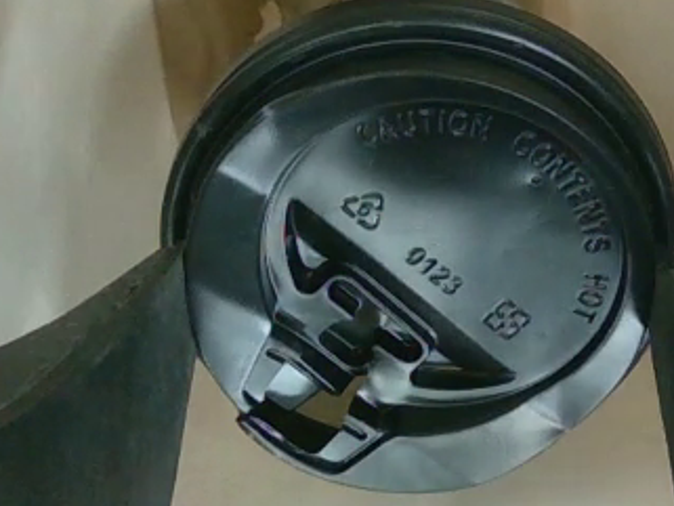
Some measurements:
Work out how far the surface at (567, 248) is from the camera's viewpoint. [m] 0.142 metres
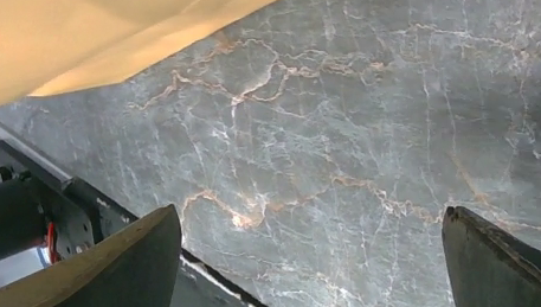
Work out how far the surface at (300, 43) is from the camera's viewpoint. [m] 0.207 metres
